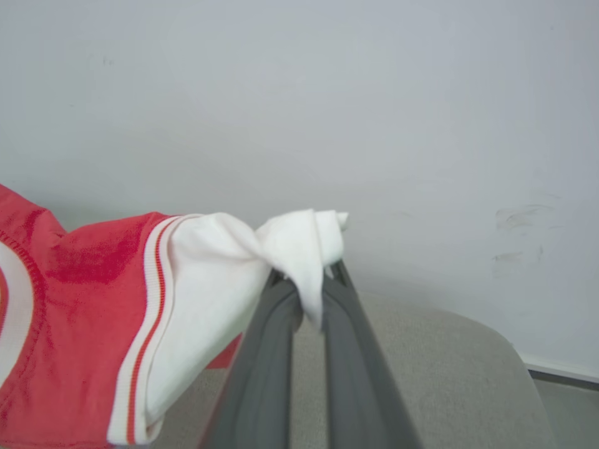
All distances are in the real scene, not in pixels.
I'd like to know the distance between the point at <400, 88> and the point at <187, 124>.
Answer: roughly 0.36 m
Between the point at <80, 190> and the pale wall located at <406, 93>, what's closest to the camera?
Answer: the pale wall located at <406, 93>
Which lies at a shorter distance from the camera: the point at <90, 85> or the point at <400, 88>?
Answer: The point at <400, 88> is the nearer one.
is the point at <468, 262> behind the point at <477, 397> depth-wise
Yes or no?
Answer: yes
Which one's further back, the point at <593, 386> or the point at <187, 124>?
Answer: The point at <593, 386>, I'd say.
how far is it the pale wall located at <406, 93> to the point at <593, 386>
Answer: Roughly 0.91 m.
